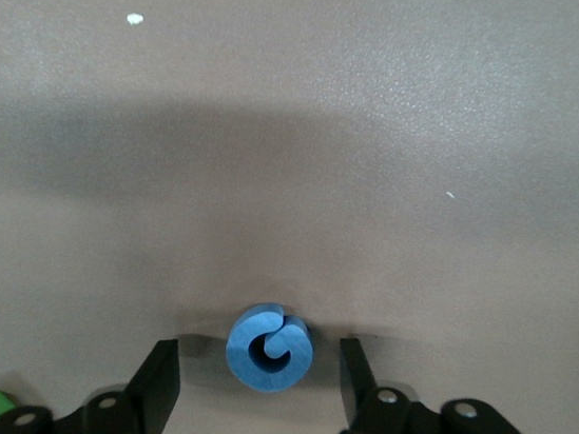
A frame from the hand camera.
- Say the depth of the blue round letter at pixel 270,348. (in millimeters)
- 149 mm
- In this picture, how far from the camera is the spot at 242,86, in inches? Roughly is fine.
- 5 in
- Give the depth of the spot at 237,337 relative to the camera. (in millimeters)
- 148 mm
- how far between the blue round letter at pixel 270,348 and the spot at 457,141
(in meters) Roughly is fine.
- 0.10 m
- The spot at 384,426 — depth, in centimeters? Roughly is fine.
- 10 cm
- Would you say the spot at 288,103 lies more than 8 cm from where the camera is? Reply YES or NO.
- YES
